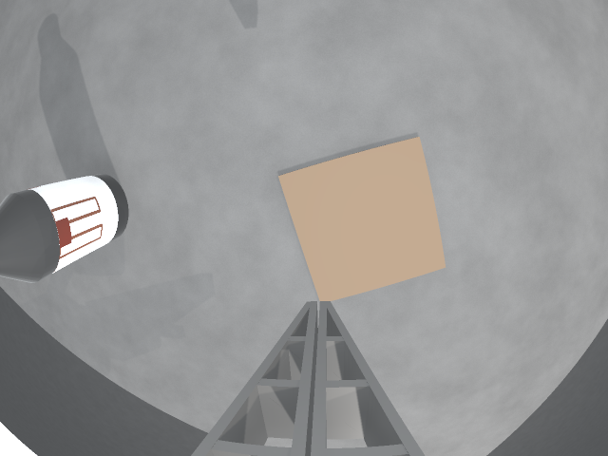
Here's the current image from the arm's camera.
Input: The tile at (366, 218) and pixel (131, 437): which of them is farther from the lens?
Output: pixel (131, 437)
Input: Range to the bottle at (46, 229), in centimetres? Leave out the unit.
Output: 12.9
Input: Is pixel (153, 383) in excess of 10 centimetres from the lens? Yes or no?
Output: yes
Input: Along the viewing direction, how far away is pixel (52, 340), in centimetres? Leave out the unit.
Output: 117.8
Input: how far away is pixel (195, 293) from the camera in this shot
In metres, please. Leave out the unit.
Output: 0.231
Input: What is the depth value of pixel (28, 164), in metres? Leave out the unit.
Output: 0.213
